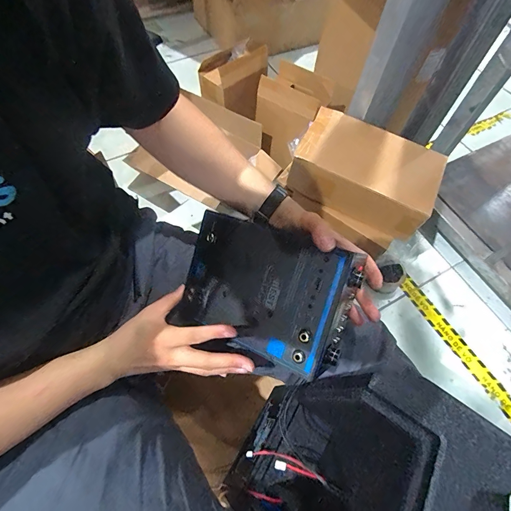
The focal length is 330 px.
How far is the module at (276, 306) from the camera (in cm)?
41.7
